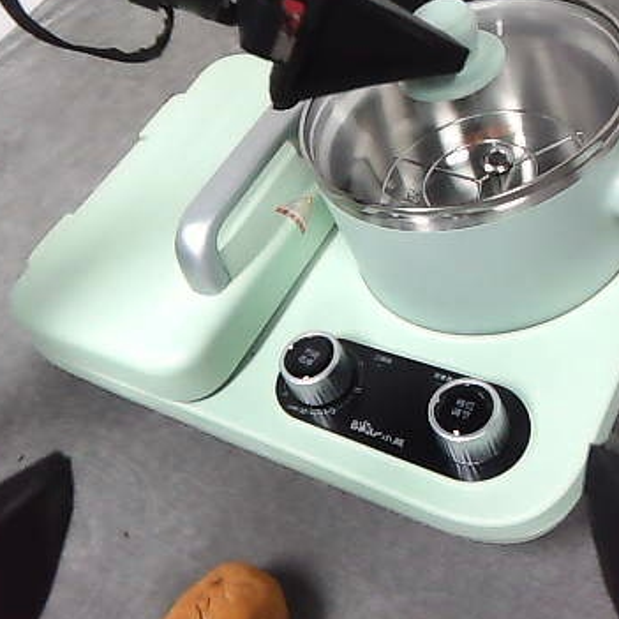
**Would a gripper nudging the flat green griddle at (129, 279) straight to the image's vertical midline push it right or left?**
right

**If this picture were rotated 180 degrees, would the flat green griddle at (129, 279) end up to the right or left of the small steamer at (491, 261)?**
right

